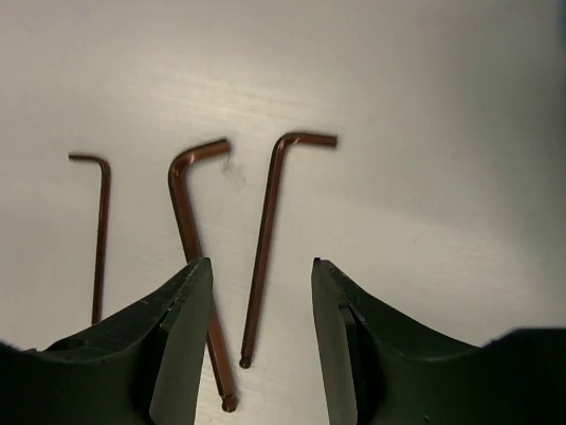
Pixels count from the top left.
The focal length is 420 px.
If a tracker's offset is estimated x minus true x (rightward positive), and it put the estimate on the smaller hex key at (x=105, y=197) when the truth was the long hex key at (x=295, y=137), is the offset positive or negative? Negative
Suppose the smaller hex key at (x=105, y=197) and the long hex key at (x=295, y=137) swapped spots. In the image, which side of the smaller hex key at (x=105, y=197) would the long hex key at (x=295, y=137) then be on: left or right? Left
